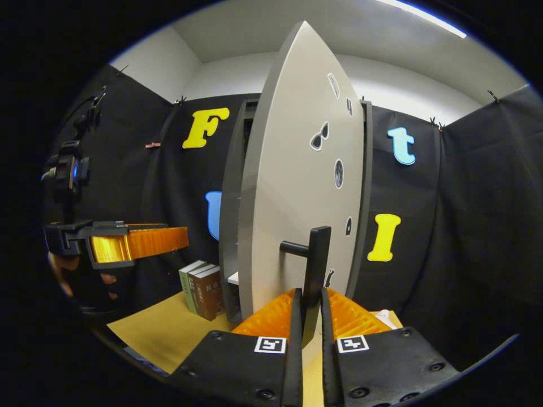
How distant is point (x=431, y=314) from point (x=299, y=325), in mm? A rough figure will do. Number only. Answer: 1104
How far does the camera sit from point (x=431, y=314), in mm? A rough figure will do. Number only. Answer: 508
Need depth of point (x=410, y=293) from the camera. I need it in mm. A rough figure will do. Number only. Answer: 727
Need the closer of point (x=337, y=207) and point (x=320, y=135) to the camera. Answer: point (x=320, y=135)
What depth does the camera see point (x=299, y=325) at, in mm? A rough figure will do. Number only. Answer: 82
